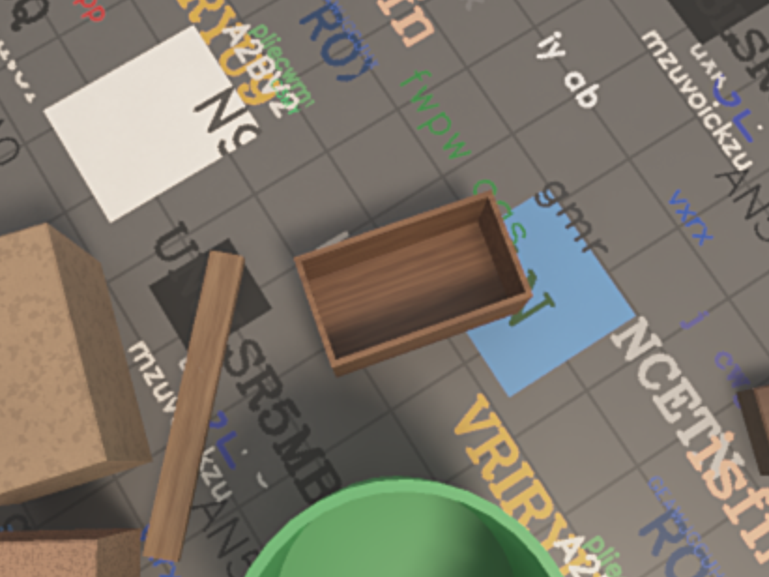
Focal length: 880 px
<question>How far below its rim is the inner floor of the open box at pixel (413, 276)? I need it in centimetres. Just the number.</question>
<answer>3</answer>
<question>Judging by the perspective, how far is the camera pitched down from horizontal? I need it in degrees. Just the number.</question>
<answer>79</answer>
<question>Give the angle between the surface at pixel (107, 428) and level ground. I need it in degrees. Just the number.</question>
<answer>89</answer>
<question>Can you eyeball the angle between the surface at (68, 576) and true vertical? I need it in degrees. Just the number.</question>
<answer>90</answer>
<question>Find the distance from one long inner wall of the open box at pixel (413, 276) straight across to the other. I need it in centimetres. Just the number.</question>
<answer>4</answer>
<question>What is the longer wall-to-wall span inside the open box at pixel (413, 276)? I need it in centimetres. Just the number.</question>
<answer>7</answer>
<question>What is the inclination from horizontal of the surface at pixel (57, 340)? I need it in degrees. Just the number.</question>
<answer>0</answer>
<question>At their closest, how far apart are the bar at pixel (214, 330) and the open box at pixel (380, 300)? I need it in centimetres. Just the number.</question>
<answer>2</answer>
